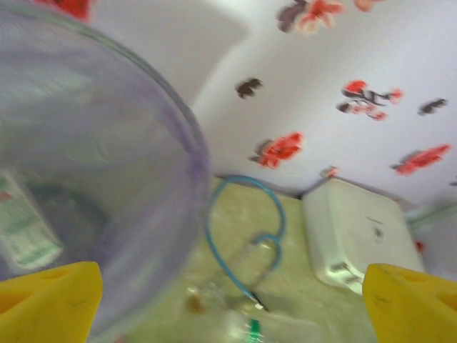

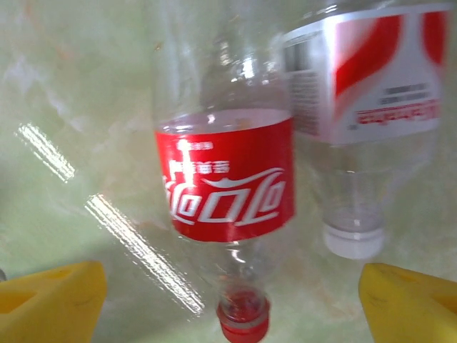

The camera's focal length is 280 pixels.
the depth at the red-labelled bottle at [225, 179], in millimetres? Roughly 107 mm
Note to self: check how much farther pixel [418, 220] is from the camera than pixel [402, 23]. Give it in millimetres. Roughly 115 mm
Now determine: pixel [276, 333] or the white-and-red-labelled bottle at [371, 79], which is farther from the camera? Pixel [276, 333]
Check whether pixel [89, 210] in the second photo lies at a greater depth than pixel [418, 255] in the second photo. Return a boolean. False
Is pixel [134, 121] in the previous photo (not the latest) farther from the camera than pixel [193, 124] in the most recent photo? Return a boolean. True
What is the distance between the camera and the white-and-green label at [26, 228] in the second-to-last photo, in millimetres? Roughly 312 mm
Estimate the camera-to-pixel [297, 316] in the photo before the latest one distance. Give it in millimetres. Roughly 518 mm
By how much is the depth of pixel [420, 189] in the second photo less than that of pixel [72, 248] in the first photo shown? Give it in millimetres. 169 mm
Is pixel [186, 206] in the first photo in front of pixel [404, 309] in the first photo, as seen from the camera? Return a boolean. False
